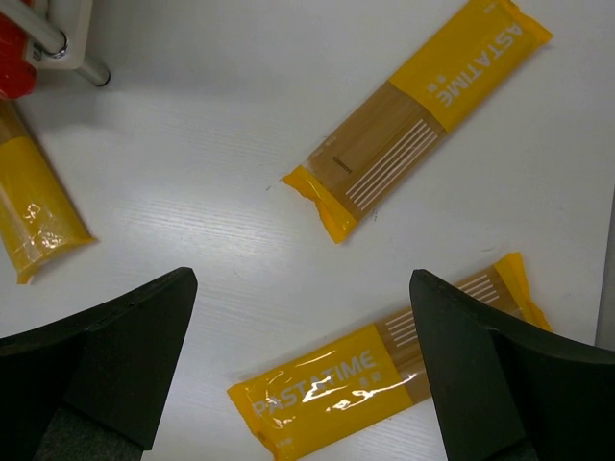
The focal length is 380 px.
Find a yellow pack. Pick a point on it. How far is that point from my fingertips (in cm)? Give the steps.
Where the fingertips would meet: pixel (301, 276), depth ≈ 14.9 cm
Yellow pack: pixel (413, 112), depth ≈ 38.2 cm
Forward = object depth − fingertip depth = 38.2 − 14.9 = 23.3 cm
Right of the fingertips ≈ 10.5 cm
Down from the fingertips ≈ -13.6 cm
Straight-line distance = √(forward² + right² + down²) = √(23.3² + 10.5² + (-13.6)²) = 28.9 cm
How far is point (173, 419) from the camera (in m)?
0.394
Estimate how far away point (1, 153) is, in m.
0.417
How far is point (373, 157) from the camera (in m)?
0.383
